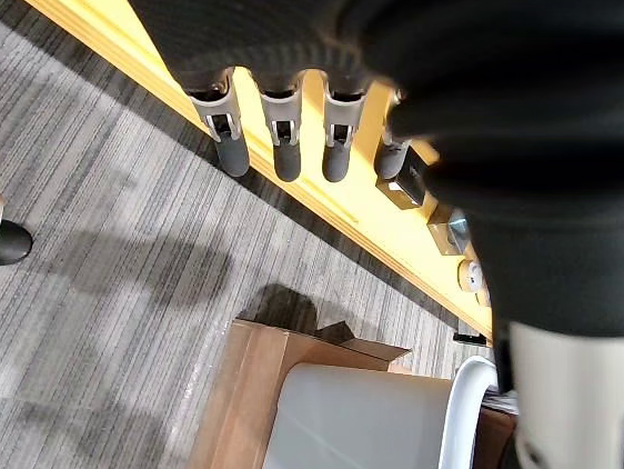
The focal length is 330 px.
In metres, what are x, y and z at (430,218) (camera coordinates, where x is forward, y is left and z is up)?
(0.813, -0.287, 0.039)

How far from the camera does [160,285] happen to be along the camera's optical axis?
1.780 feet

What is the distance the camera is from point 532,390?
111 millimetres

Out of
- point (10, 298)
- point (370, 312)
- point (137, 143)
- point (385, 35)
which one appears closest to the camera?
point (385, 35)

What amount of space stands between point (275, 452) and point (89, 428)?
0.268 metres

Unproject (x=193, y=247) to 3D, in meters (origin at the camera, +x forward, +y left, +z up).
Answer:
(0.585, 0.210, -0.023)

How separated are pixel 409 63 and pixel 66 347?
56.6 cm

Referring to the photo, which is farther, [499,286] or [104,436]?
[104,436]

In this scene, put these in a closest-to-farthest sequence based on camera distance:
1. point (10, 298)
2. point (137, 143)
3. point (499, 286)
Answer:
point (499, 286), point (10, 298), point (137, 143)

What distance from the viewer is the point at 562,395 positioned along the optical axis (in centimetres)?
10.4

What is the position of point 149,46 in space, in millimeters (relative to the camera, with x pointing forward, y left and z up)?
(429, 213, 246)

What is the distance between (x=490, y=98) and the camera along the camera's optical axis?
2.51 inches

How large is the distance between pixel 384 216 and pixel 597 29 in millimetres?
665

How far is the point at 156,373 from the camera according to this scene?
1.726 feet

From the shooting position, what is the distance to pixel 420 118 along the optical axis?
0.078m

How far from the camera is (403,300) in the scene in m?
1.063

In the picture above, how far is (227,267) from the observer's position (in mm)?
629

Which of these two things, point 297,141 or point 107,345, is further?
point 107,345

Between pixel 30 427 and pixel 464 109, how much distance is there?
61.0cm

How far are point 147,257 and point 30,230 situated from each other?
0.152m

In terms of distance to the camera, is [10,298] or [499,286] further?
[10,298]

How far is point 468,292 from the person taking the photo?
90.8 cm

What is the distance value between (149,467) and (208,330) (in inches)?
8.48
